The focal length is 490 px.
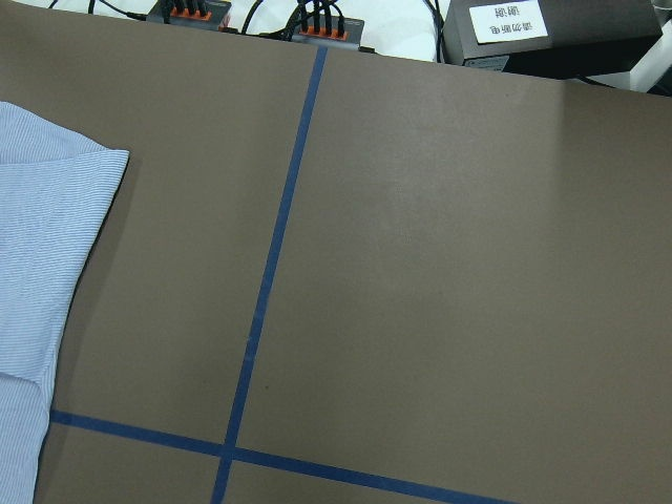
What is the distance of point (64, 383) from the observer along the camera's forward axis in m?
0.42

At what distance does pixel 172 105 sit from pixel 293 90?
4.85 inches

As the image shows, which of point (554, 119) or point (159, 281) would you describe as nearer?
point (159, 281)

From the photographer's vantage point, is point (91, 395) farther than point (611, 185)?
No

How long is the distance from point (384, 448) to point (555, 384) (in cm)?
15.7

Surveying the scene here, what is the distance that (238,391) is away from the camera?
1.377ft

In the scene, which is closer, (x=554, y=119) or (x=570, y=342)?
(x=570, y=342)

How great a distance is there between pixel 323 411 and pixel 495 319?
17.0 cm

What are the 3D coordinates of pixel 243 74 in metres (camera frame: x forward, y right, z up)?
(0.500, -0.097, 0.182)

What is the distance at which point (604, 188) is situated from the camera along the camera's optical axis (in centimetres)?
46.2

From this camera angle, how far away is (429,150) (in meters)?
0.47

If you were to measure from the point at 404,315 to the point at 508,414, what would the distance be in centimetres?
11.9

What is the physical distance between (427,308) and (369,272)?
62 millimetres

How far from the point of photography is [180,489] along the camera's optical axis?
40.0cm

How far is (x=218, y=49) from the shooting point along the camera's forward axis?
1.665 feet

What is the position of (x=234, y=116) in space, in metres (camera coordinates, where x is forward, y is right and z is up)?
(0.488, -0.103, 0.135)

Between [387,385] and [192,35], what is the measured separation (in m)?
0.41

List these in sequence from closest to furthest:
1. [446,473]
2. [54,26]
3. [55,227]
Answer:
[446,473], [55,227], [54,26]

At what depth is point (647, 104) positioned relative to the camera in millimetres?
483

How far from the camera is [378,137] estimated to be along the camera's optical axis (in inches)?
18.86

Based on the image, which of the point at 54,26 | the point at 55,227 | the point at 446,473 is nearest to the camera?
the point at 446,473

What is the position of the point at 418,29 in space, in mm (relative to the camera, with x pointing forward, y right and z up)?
(628, 105, 285)

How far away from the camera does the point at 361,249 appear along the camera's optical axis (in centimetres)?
45.0
